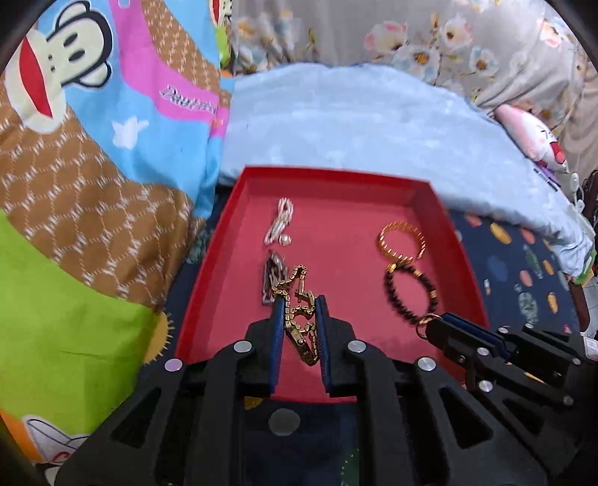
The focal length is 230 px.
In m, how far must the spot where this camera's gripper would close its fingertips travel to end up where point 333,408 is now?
0.099

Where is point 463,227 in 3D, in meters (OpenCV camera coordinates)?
(0.244, -0.023, 0.278)

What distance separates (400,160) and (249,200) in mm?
231

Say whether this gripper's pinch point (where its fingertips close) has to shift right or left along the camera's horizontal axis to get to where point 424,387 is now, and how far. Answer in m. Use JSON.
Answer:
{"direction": "right", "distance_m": 0.039}

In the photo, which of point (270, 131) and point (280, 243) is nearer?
point (280, 243)

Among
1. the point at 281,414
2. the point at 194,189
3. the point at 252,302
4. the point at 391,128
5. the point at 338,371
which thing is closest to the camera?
the point at 338,371

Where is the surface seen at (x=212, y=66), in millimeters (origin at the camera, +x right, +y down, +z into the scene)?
(-197, -400, 379)

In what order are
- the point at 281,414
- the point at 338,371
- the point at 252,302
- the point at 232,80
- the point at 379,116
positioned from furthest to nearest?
1. the point at 232,80
2. the point at 379,116
3. the point at 252,302
4. the point at 281,414
5. the point at 338,371

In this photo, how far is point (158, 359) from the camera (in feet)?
0.532

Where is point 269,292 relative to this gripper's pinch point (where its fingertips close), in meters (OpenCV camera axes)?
(-0.026, 0.010, 0.074)

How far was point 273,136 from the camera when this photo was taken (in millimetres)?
328

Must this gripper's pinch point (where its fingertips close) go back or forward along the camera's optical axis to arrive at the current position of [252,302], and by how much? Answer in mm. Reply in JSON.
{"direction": "forward", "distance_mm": 74}

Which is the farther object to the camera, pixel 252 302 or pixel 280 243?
pixel 280 243

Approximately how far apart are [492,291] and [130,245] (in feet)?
1.353

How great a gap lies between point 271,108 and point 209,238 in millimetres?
309

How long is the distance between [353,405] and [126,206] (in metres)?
0.291

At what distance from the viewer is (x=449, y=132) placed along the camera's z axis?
447 mm

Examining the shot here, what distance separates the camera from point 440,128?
1.491 feet

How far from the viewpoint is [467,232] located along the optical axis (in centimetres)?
27.2

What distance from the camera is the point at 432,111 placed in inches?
21.65

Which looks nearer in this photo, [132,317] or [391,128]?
[132,317]

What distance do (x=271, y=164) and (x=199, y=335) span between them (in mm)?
215

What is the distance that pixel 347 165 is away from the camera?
0.939 feet

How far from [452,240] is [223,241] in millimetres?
236

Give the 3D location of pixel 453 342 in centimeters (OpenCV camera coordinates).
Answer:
(8.9, 5.7, 10.1)

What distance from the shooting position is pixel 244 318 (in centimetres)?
19.4

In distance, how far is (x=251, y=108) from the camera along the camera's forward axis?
0.412 m
